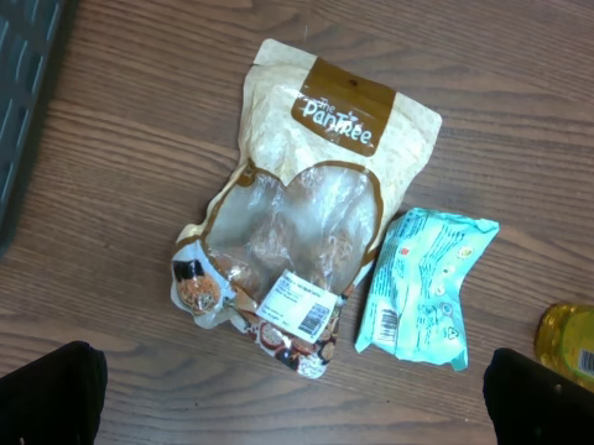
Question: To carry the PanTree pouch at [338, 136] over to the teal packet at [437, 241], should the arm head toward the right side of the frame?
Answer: Yes.

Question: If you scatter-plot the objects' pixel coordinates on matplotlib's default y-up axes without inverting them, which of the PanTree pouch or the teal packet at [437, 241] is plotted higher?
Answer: The teal packet.

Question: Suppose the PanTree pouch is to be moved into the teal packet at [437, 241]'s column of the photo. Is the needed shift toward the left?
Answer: No.

